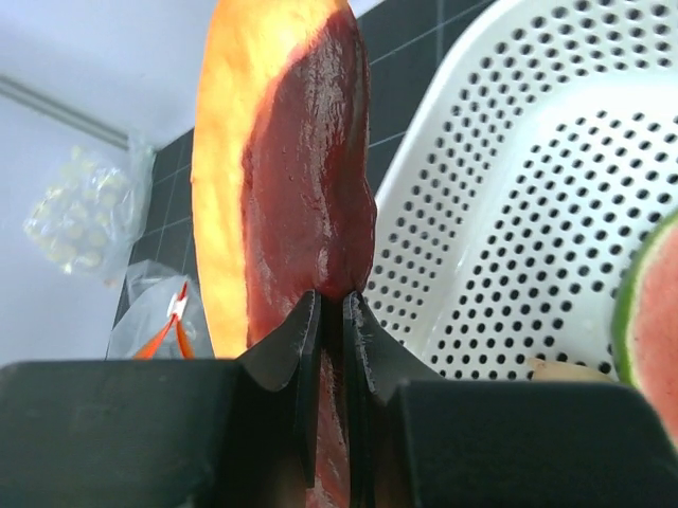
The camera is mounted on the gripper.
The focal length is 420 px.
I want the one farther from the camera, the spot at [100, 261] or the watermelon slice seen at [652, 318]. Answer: The spot at [100, 261]
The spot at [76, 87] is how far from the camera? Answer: Roughly 71.2cm
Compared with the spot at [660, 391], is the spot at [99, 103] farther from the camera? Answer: Yes
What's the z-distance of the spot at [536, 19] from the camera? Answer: Roughly 24.3cm
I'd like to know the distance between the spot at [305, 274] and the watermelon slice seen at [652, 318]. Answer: Roughly 16.0cm
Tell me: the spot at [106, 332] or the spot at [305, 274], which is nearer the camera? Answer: The spot at [305, 274]
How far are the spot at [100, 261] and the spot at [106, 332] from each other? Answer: Roughly 13.4cm
